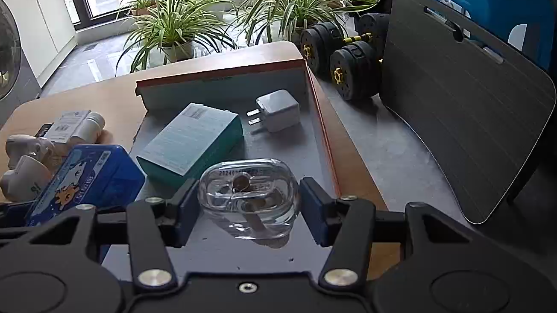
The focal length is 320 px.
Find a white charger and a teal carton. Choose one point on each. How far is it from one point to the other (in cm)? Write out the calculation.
White charger: at (278, 111), depth ≈ 34.2 cm
Teal carton: at (191, 139), depth ≈ 31.9 cm
Difference in the image plane ≈ 9.5 cm
Depth difference = 34.2 - 31.9 = 2.3 cm
Distance = √(difference in the image plane² + depth difference²) = √(9.5² + 2.3²) = 9.8 cm
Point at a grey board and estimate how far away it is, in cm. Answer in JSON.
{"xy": [460, 105], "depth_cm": 59.4}
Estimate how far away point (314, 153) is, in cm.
31.9
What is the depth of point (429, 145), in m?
0.728
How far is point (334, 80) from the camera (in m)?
1.006
